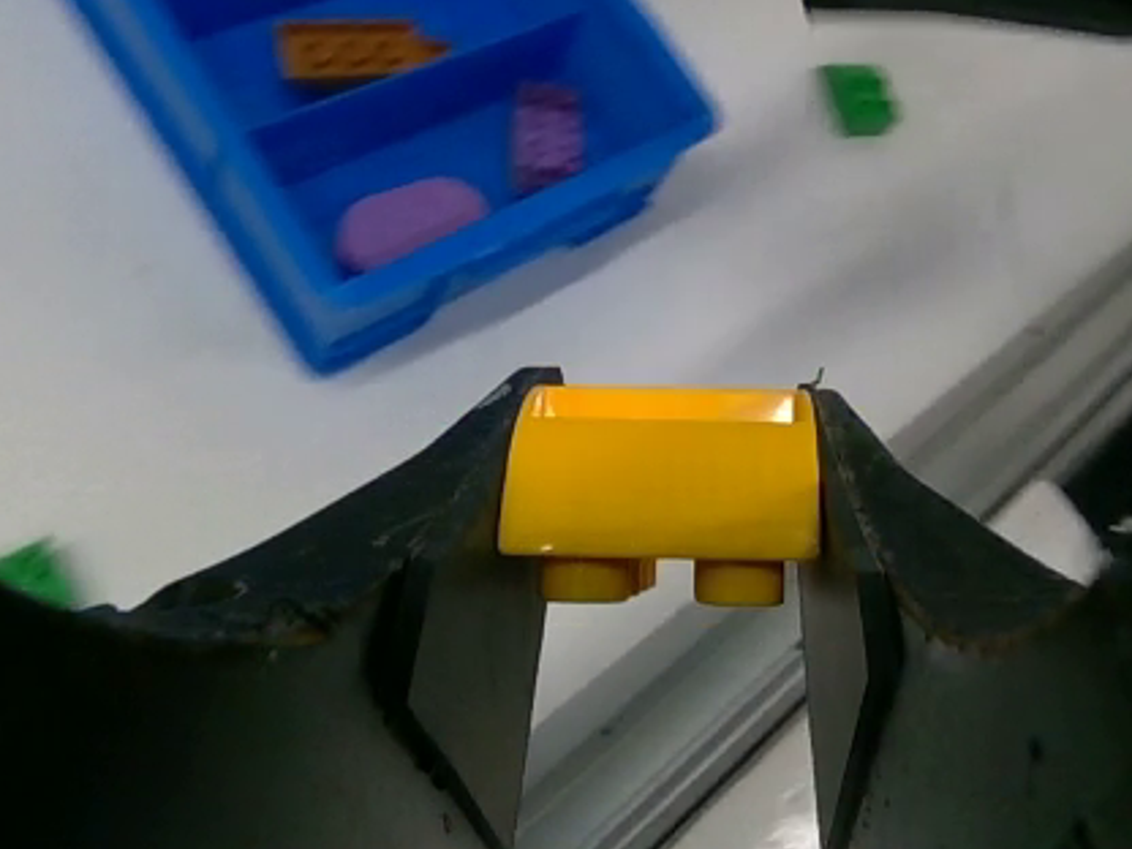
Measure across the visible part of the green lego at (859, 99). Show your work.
Actual span ≈ 4.3 cm
Edges: (848, 65), (871, 135)
Span in the image = √((871 − 848)² + (135 − 65)²) = 74 px
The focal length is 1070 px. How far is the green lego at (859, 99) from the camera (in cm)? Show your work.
Distance = focal length × actual span / span in the image = 1070 × 4.3 / 74 = 62.2 cm
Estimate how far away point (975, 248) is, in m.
0.628
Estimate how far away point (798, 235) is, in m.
0.577
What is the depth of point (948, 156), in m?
0.652
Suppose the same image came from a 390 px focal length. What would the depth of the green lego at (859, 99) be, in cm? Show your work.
Distance = focal length × actual span / span in the image = 390 × 4.3 / 74 = 22.7 cm
